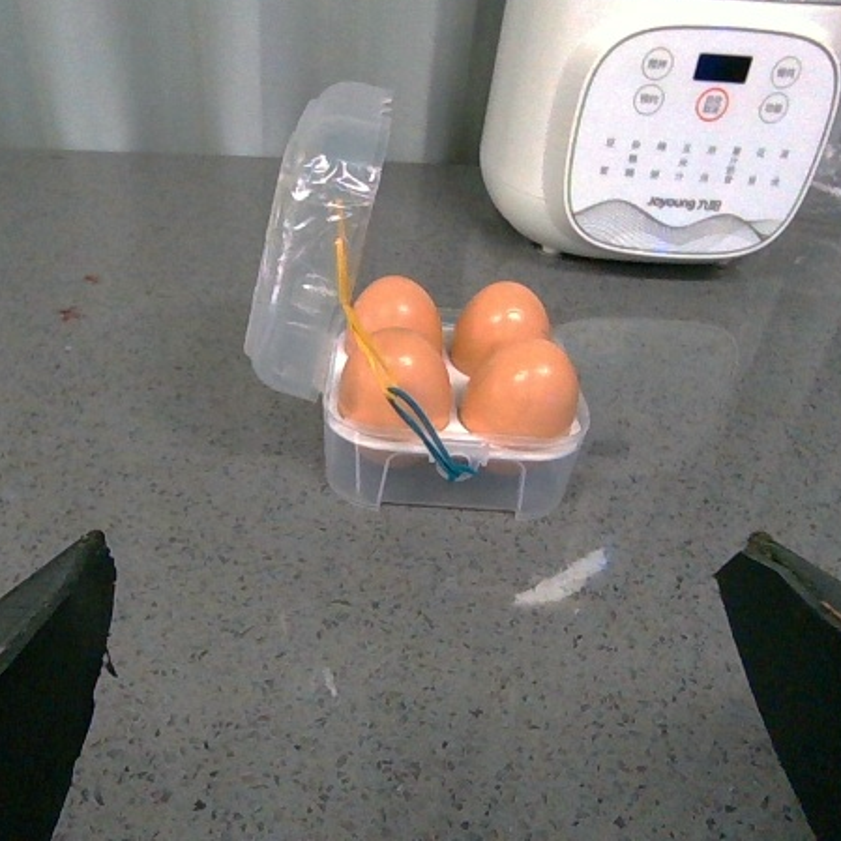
* **sideways and up-down end effector shift to the box @ column 328, row 177 (inches):** left 0.6, up 0.7
* **the egg @ column 504, row 315 horizontal side vs hand:** right
* **fingertips to the box @ column 328, row 177 along approach axis (inches):** 5.6
* **viewer distance to the egg @ column 504, row 315 (inches):** 11.8
